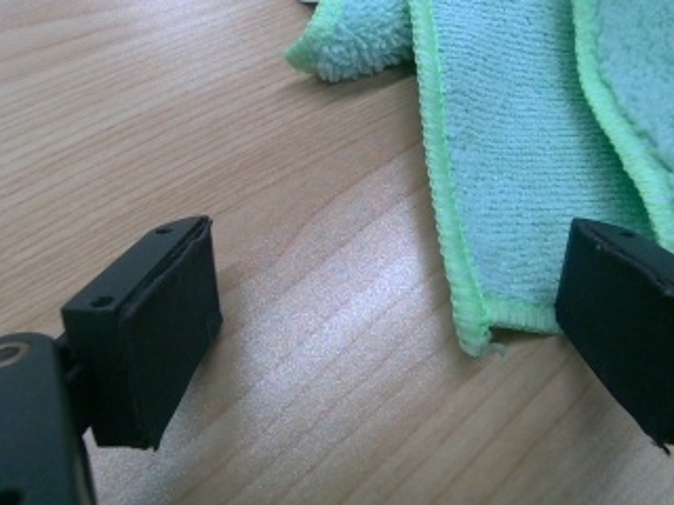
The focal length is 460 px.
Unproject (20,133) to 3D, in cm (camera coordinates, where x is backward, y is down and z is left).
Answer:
(-12.6, -3.2, 8.5)

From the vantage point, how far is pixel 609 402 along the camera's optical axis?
9.3 centimetres

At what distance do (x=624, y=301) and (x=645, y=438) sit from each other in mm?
36

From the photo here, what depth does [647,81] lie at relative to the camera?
0.375 feet

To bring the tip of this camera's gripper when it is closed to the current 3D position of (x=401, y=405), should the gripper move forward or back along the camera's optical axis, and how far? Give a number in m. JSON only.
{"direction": "back", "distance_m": 0.017}

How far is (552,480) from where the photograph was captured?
0.087m

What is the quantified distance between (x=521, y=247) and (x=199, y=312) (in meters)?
0.068

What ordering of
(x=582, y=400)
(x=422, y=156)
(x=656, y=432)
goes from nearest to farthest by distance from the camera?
(x=656, y=432)
(x=582, y=400)
(x=422, y=156)

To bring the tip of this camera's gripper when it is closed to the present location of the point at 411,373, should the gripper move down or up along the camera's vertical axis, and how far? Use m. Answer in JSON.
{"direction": "down", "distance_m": 0.024}

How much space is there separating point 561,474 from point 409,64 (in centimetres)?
11.4

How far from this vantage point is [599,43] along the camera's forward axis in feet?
0.391

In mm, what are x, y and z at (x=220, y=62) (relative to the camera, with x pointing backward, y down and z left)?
(-137, -56, 34)

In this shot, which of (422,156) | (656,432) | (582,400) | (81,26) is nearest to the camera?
(656,432)

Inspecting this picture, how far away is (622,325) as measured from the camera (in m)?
0.075

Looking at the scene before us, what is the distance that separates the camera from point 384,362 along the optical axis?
9.8cm

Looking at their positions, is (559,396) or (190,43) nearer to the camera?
(559,396)

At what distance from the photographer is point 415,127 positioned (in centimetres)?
12.5

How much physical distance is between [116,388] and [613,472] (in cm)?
9.2

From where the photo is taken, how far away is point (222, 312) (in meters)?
0.104

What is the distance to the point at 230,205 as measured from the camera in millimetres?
115

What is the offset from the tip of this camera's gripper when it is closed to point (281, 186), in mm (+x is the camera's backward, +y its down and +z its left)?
(-7, -19, 30)

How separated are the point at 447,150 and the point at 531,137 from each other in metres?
0.023

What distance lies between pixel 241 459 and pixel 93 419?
0.033 metres

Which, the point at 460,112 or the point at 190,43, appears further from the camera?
the point at 190,43

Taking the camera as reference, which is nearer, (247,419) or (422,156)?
(247,419)

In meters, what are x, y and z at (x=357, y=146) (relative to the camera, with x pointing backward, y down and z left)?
(-0.123, -0.029, -0.006)

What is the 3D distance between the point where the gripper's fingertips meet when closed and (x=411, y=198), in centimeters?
1.7
